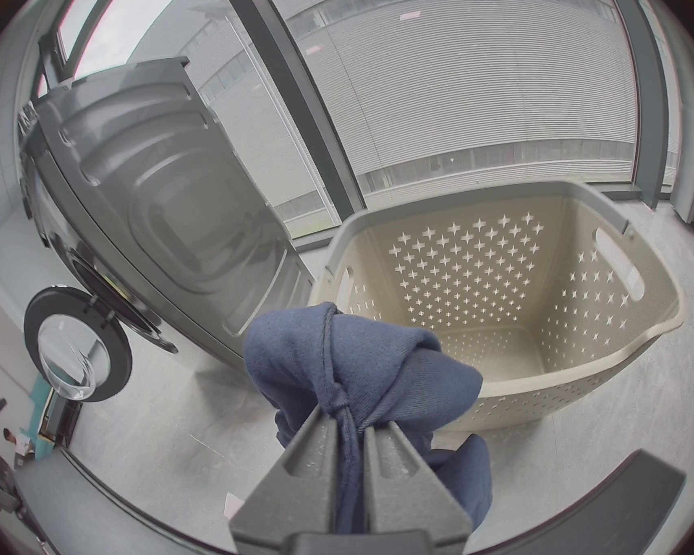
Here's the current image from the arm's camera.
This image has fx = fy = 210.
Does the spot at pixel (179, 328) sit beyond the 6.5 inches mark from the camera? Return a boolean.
True

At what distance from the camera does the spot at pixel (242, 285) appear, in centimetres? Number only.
42.5

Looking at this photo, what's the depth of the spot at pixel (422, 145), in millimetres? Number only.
698

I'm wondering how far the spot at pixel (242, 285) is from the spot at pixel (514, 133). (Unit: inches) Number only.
40.6

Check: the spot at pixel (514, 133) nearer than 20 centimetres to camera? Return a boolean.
False

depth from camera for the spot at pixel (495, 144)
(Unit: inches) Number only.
24.3

